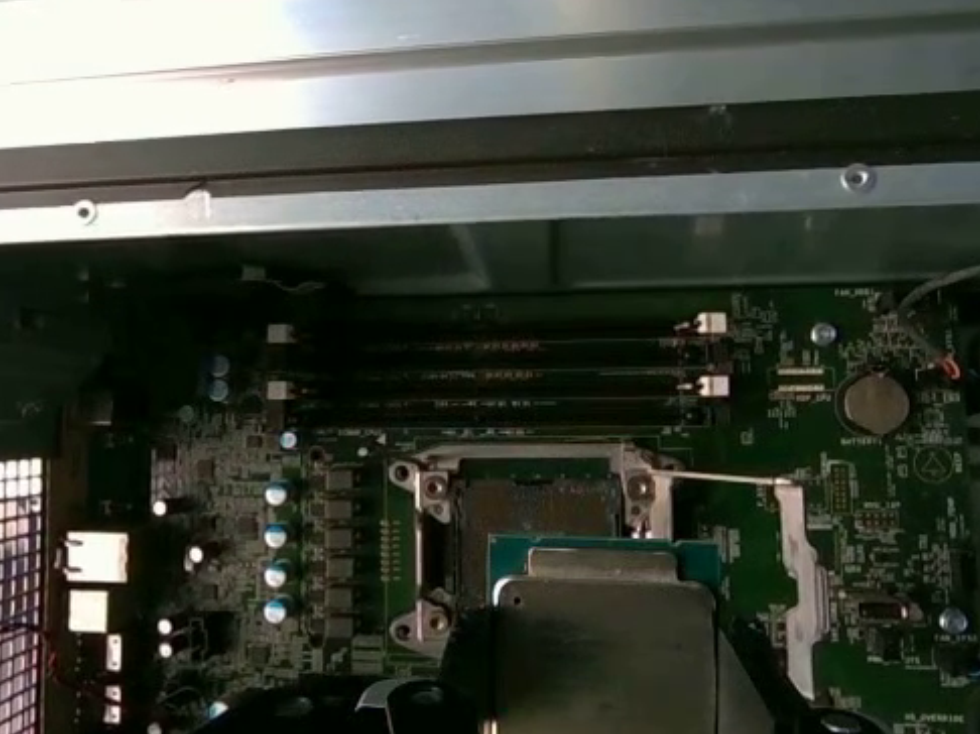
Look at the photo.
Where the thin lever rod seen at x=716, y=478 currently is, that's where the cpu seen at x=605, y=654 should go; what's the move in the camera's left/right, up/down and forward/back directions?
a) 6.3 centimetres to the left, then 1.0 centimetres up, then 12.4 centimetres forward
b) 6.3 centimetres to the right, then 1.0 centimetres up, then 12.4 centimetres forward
b
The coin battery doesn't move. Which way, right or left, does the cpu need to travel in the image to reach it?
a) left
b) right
b
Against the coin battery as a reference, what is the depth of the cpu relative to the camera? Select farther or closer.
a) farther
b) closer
b
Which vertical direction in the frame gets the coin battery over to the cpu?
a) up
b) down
b
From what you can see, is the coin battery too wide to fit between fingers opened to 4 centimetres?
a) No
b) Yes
a
